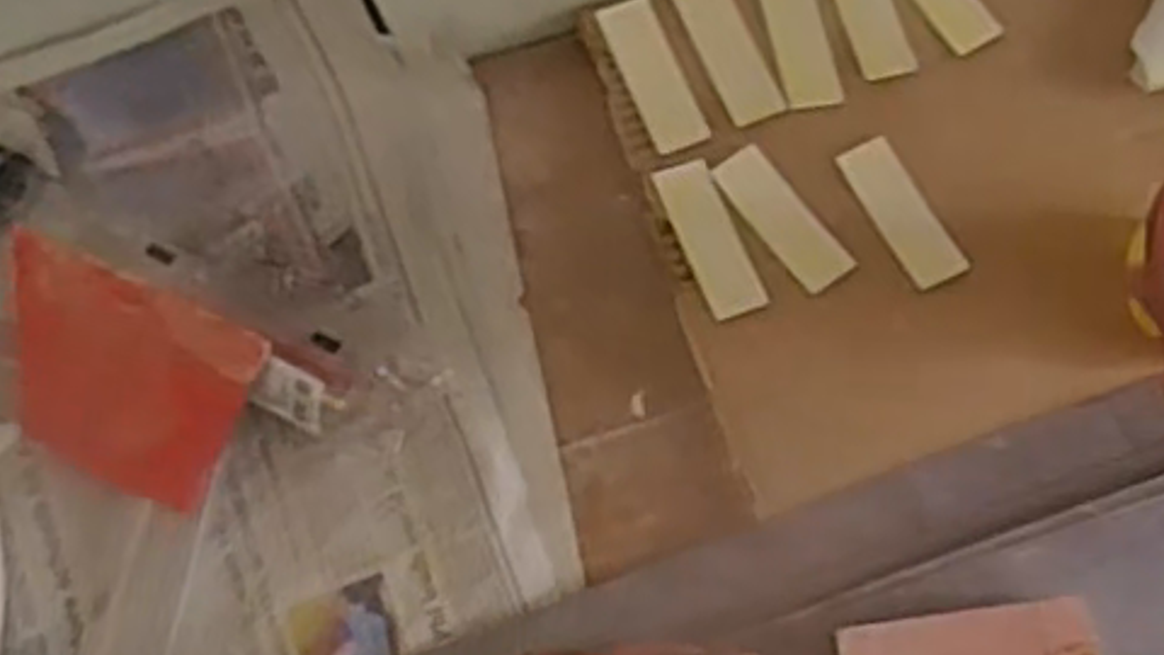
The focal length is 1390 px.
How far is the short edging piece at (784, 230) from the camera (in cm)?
56.6
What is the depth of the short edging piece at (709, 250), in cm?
56.6
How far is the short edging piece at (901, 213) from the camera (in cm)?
56.6
